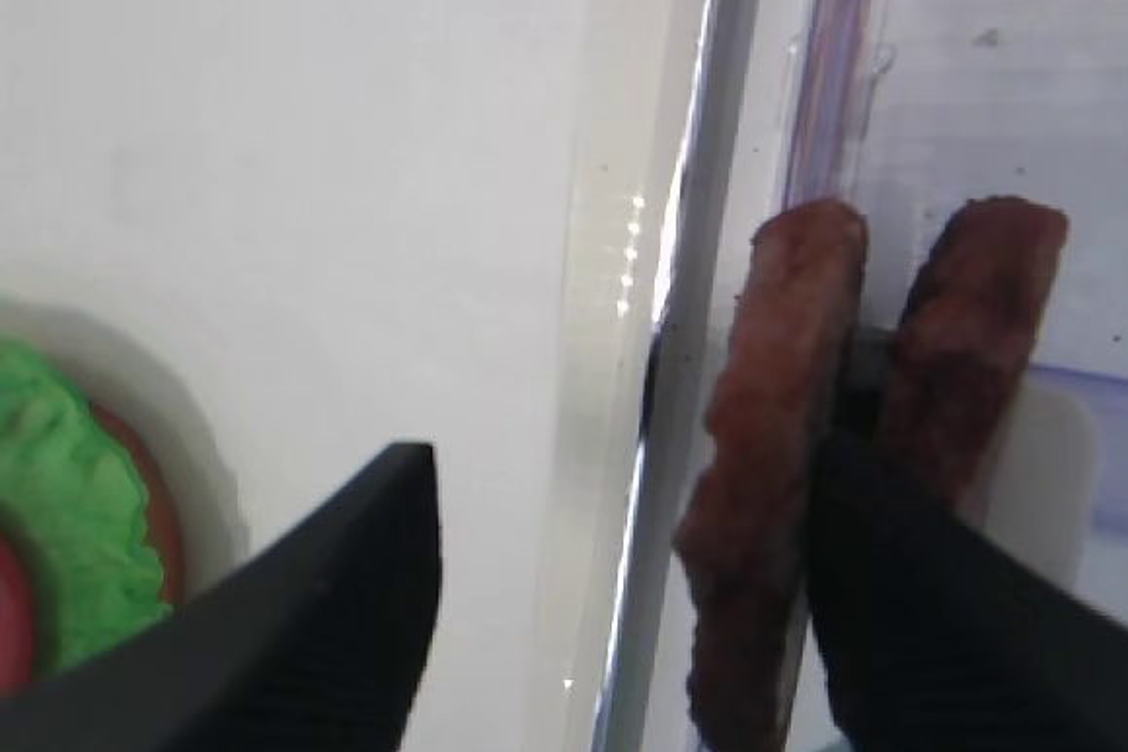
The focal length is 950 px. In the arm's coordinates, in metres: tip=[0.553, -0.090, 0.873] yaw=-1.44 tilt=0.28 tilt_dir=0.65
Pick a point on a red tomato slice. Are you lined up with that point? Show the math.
Red tomato slice: at (14, 591)
Where the gripper would land: (680, 367)
Error right in the image ≈ -0.144 m
Error up in the image ≈ -0.049 m
Image right, in the arm's axes = (cos(yaw), sin(yaw)) = (cos(-1.44), sin(-1.44)) = (0.130, -0.991)
Image up, in the arm's axes = (-sin(yaw), cos(yaw)) = (0.991, 0.130)
Move = error right * image right + error up * image up = -0.144 * (0.130, -0.991) + (-0.049) * (0.991, 0.130) = (-0.067, 0.136) m
Target = tip + move = (0.553, -0.090) + (-0.067, 0.136) = (0.486, 0.046) m
Distance to move = sqrt((-0.067)^2 + 0.136^2) = 0.152 m
Lined up (within 0.02 m)? 0.152 >= 0.02, so no
